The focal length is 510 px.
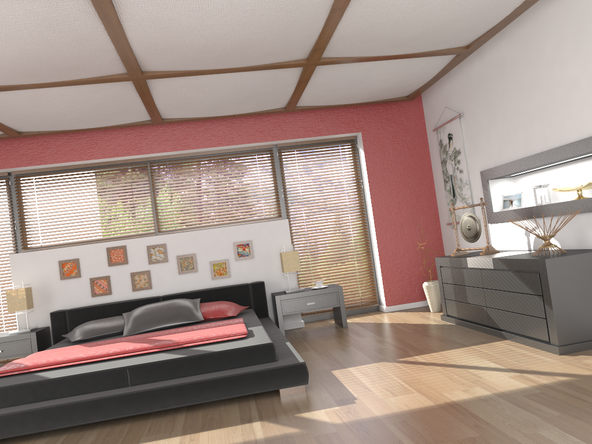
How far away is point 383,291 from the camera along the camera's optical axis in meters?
5.91

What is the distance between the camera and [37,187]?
5632mm

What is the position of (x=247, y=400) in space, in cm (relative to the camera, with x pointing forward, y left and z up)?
(316, 30, -110)

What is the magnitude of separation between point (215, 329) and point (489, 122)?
10.1 feet

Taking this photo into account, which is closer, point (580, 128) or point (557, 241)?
point (580, 128)

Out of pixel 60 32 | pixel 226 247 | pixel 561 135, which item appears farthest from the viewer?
pixel 226 247

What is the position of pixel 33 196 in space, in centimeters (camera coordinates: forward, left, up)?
(562, 287, 28)

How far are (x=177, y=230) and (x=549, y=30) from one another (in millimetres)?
4080

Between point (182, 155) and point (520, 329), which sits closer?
point (520, 329)

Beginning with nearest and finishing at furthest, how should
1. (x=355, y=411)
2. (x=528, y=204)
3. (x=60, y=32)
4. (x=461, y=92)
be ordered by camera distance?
1. (x=355, y=411)
2. (x=60, y=32)
3. (x=528, y=204)
4. (x=461, y=92)

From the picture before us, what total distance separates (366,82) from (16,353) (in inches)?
163

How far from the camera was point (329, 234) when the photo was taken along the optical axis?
6.01 m

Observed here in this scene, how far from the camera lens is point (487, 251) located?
14.6 ft

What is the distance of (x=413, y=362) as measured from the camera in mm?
3534

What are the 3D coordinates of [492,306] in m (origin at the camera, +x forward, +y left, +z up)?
(4.00, -1.53, -0.66)

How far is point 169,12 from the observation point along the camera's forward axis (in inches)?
118

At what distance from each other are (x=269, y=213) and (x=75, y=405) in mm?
3345

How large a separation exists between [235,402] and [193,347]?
0.53 meters

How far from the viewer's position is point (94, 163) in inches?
223

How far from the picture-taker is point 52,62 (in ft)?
11.2

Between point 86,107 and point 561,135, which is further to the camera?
point 86,107

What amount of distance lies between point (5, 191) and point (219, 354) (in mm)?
3691

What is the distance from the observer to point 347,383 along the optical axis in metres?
3.23
